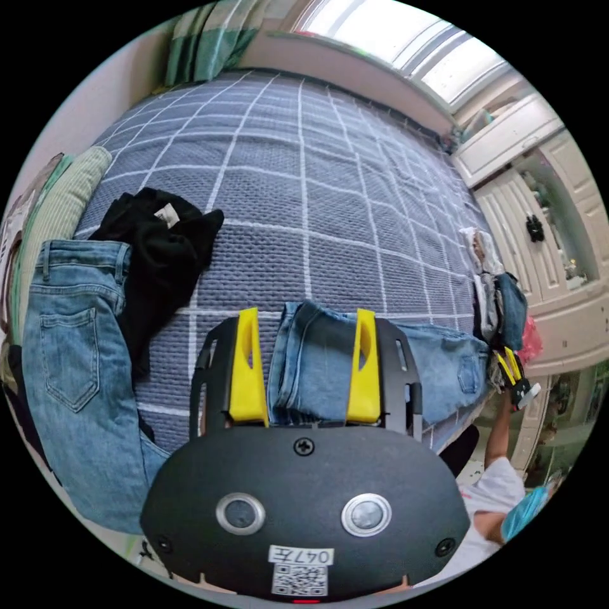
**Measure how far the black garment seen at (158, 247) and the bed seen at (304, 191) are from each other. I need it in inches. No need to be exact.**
Straight line: 12 inches.

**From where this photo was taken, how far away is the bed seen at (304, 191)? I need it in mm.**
Maybe 335 millimetres.

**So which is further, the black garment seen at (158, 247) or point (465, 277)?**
Point (465, 277) is the more distant one.

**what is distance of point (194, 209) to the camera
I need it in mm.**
Maybe 243 millimetres.

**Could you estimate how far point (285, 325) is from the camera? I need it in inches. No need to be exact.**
I'd say 11 inches.

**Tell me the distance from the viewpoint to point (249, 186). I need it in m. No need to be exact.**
The depth is 0.29 metres.

